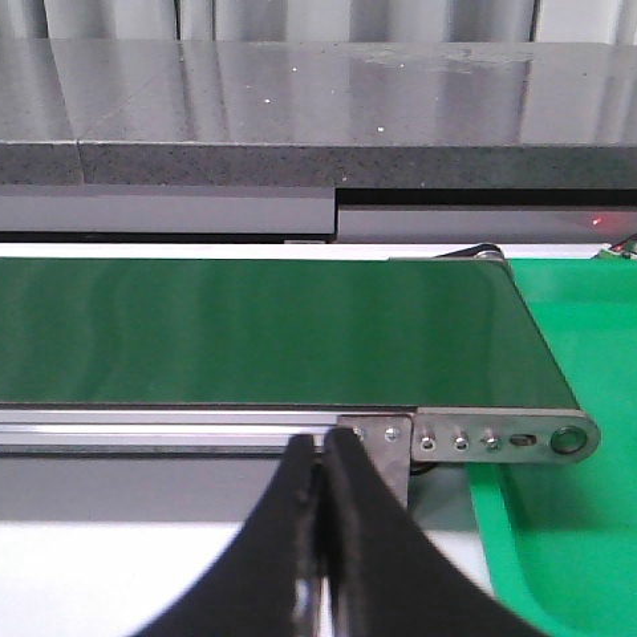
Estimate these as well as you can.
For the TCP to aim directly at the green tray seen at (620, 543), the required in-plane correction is 13.8 cm right and 14.0 cm down.
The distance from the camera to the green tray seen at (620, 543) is 30.5 cm.
